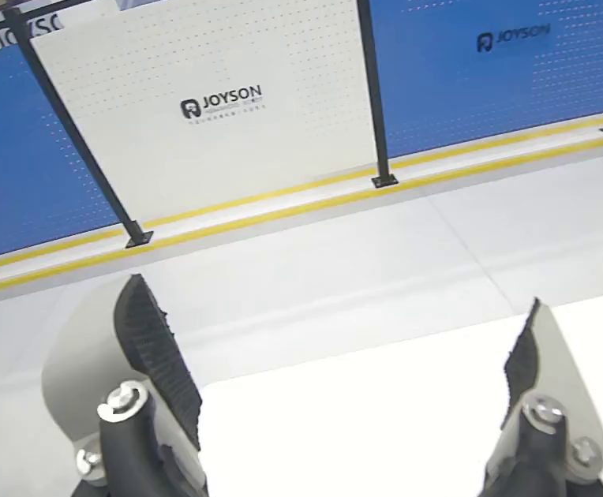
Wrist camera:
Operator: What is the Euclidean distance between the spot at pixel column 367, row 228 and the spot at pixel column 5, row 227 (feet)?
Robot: 6.8
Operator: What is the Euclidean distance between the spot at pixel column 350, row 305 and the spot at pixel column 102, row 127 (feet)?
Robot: 5.1
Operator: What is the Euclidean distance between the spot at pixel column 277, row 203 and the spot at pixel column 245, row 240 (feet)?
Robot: 1.0
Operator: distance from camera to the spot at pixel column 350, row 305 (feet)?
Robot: 4.9
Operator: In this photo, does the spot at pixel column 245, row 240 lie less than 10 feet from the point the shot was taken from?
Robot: yes
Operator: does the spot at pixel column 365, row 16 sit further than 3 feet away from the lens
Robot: yes
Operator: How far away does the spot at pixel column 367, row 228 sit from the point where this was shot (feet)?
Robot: 6.1
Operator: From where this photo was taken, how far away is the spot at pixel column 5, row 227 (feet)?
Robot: 7.6
